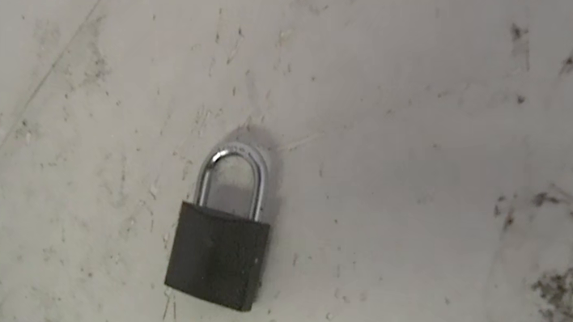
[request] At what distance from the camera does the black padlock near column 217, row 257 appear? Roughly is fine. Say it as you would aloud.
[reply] one hundred seventy-nine millimetres
